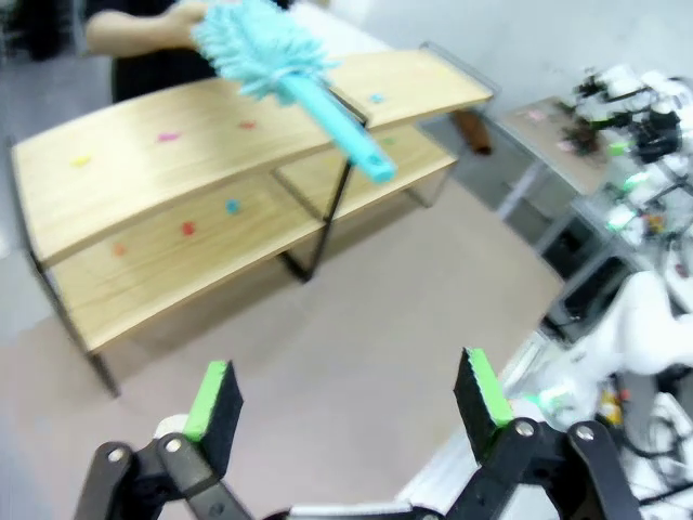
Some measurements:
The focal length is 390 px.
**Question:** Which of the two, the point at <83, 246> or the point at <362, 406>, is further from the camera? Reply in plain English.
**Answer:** Looks like the point at <362, 406>.

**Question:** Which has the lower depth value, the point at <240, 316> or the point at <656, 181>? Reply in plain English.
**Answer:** The point at <240, 316> is closer to the camera.

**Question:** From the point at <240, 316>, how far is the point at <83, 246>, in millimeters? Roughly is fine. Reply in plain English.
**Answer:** 392 millimeters or so.

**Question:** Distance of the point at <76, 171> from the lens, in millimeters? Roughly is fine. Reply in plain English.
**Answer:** Depth: 327 millimeters.

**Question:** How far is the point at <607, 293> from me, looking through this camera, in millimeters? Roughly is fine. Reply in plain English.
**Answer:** Close to 2136 millimeters.

